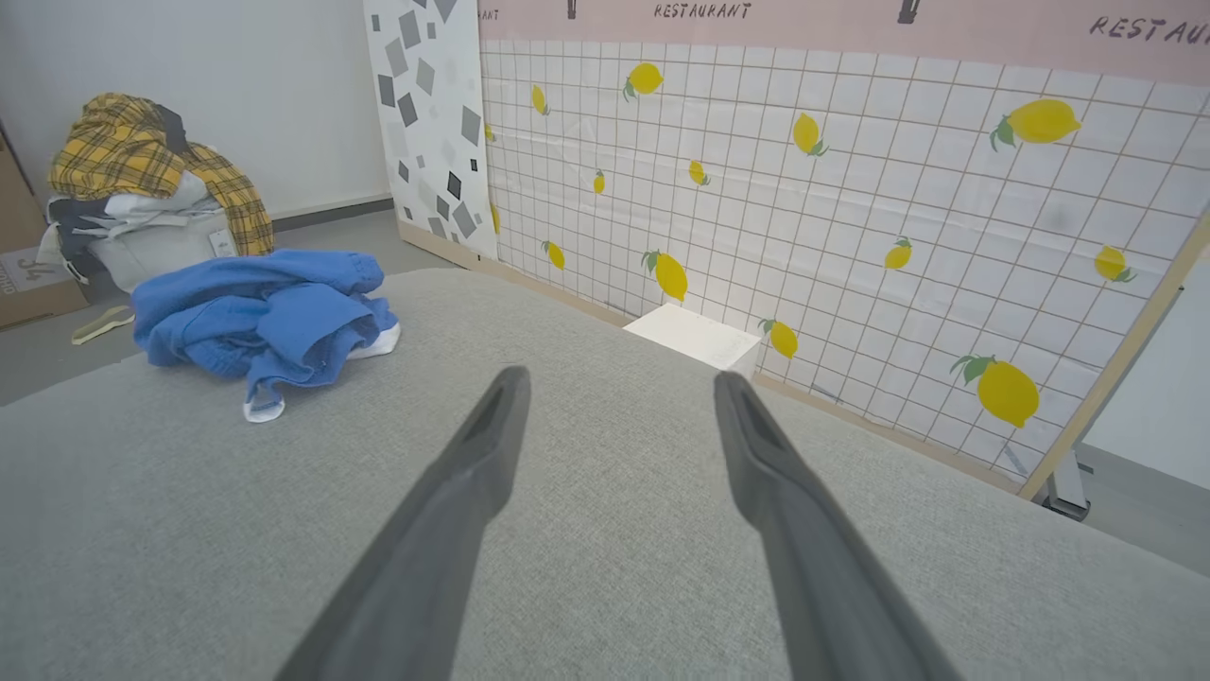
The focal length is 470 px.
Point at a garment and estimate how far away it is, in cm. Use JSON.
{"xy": [260, 317], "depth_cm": 35.4}
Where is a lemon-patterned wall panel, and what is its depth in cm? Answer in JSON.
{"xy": [852, 190], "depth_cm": 70.3}
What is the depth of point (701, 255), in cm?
91.0
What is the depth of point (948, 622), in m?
0.212
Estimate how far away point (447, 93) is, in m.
1.204
